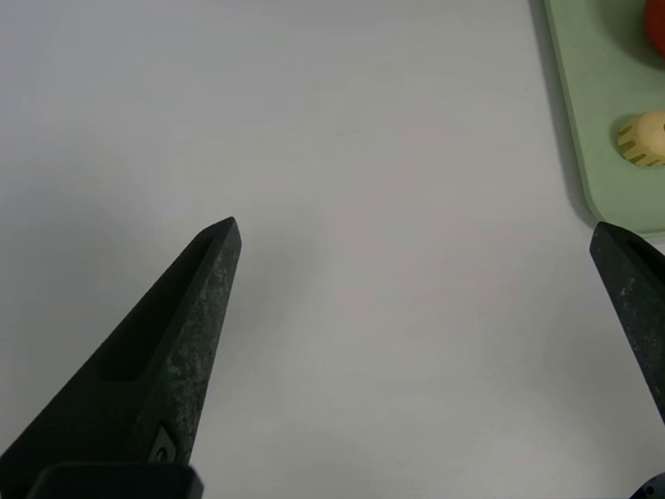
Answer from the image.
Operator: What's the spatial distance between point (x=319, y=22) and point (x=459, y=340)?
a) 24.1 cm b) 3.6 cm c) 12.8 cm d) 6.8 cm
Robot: a)
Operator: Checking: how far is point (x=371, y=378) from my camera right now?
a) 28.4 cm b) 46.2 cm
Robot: a)
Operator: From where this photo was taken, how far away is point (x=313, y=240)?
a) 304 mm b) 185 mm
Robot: a)
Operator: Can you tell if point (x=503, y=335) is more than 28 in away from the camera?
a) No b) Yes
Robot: a)
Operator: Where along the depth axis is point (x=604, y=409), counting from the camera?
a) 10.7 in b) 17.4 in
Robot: a)
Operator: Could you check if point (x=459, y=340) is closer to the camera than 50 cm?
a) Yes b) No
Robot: a)
